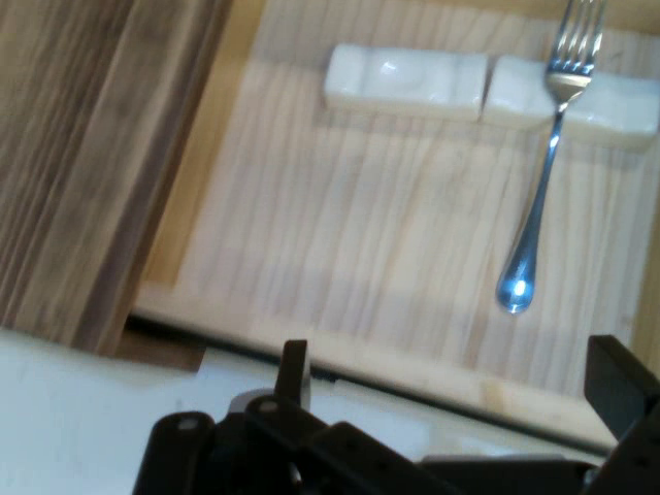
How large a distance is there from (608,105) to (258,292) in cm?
25.4

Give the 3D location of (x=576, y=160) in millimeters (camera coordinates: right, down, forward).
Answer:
(159, -56, 406)

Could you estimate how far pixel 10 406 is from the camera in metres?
0.448

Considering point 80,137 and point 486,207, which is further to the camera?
point 486,207

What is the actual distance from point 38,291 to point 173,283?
12.2cm

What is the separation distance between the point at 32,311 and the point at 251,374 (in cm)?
15.5

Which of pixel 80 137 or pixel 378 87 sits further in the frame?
pixel 378 87

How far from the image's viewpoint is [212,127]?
0.454m

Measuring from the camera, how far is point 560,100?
39.5cm

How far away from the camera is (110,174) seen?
1.073 feet

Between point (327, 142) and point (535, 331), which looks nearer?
point (535, 331)

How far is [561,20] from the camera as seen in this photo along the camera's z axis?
429 mm

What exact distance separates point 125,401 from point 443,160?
0.275 m

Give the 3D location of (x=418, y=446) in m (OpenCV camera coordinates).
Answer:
(0.055, 0.125, 0.393)

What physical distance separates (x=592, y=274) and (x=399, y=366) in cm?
13.4

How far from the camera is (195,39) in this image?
0.341 meters

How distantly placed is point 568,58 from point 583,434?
22.7 centimetres

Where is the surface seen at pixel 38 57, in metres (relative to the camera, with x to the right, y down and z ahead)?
(-0.163, -0.106, 0.352)

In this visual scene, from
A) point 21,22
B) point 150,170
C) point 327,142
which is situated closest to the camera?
point 150,170

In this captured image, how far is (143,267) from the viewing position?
0.328 m

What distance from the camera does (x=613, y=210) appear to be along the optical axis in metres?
0.395

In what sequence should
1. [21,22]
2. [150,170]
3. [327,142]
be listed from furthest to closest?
[327,142]
[21,22]
[150,170]

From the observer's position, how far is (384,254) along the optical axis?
41.4 cm
